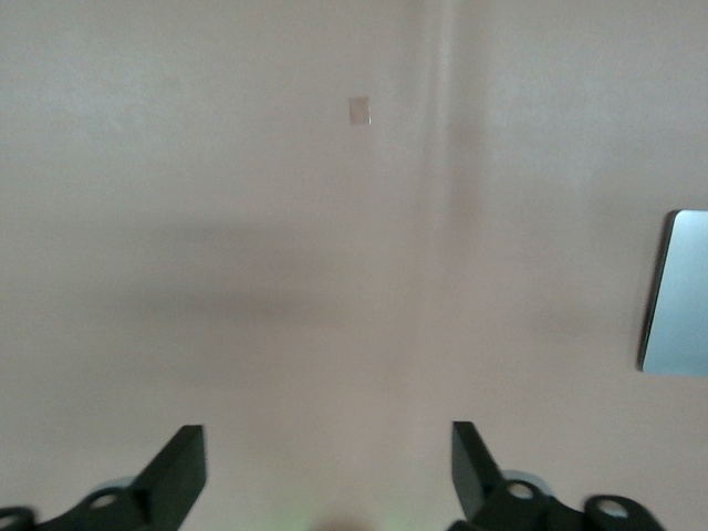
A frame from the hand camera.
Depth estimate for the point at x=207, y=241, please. 53.6 cm
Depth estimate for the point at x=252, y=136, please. 50.0 cm
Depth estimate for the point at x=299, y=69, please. 47.8 cm
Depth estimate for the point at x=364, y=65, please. 47.4 cm
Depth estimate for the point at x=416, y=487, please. 61.7 cm
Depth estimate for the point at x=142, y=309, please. 56.4 cm
